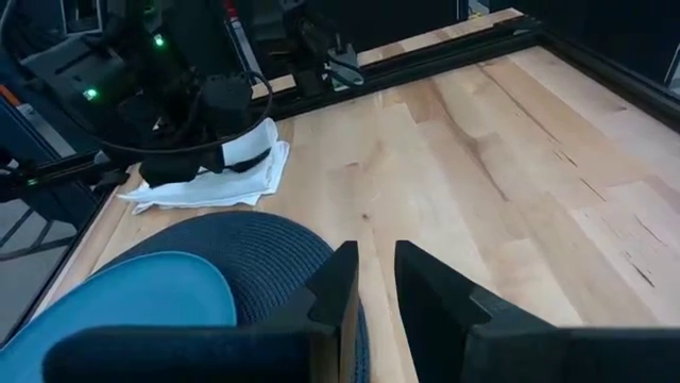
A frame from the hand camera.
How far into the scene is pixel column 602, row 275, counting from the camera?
Looks like 10.2 in.

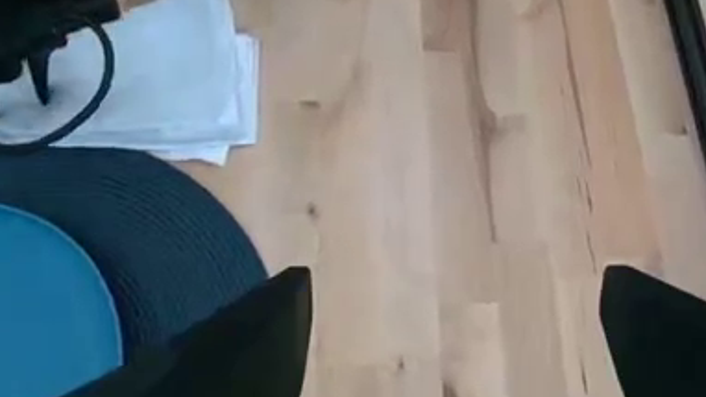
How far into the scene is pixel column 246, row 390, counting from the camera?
Looks like 2.9 in.

